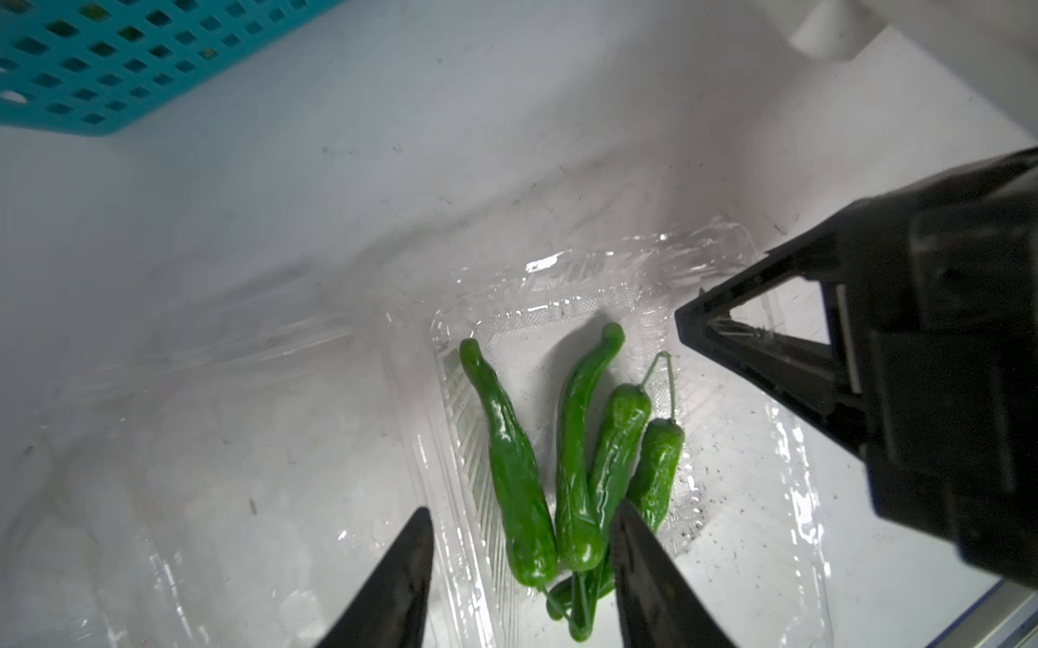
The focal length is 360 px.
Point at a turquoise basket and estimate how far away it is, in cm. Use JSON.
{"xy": [95, 61], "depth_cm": 12.9}
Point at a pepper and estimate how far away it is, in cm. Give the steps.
Location: (513, 464)
Edge pixels: (490, 467), (534, 456)
Span in the image = sqrt((534 - 490)^2 + (467 - 456)^2) = 45 px
Actual span ≈ 1.9 cm
Depth = focal length * actual span / span in the image = 360 * 1.9 / 45 = 15.2 cm
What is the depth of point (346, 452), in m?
0.175
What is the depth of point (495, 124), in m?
0.172
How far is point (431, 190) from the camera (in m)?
0.171
